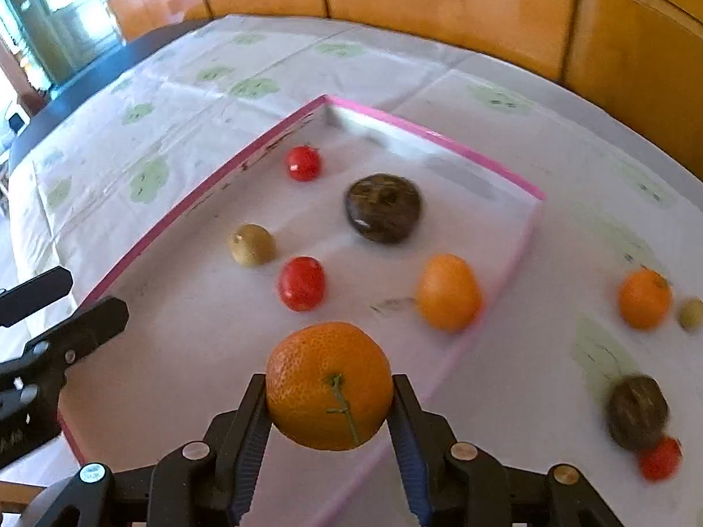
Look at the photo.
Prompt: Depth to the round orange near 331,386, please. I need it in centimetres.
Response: About 9.4 centimetres.

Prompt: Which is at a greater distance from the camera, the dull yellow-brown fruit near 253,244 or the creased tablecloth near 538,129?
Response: The creased tablecloth.

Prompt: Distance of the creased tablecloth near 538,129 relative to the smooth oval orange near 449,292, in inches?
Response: About 8.6 inches.

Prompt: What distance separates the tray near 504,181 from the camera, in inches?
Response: About 8.0 inches.

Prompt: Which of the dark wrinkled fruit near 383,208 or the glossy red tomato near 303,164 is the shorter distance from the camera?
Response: The dark wrinkled fruit.

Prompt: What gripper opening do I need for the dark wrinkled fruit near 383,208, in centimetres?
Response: About 4.6 centimetres.

